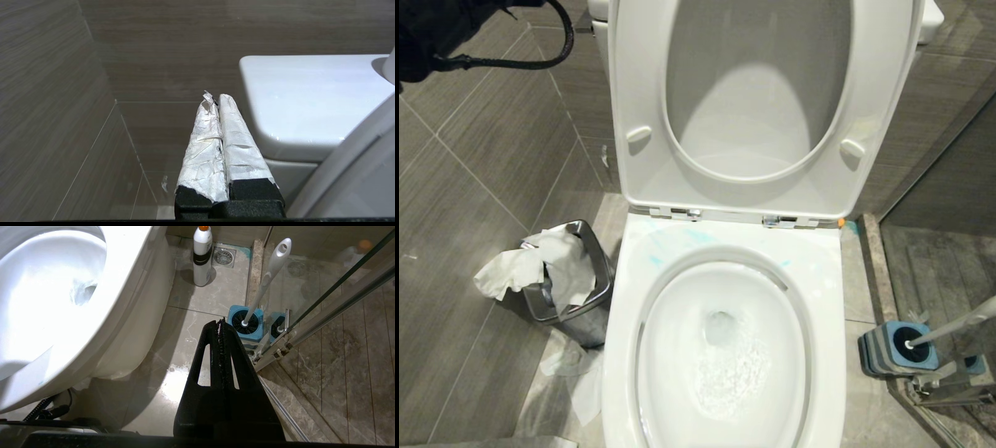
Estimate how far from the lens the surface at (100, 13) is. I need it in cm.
34.3cm

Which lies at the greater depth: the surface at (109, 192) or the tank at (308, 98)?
the surface at (109, 192)

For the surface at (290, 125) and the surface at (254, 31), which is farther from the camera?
the surface at (254, 31)

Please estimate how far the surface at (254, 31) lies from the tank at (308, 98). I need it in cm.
20.8cm

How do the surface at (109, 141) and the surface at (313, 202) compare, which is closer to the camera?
the surface at (313, 202)

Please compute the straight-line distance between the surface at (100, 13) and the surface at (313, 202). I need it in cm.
40.2cm

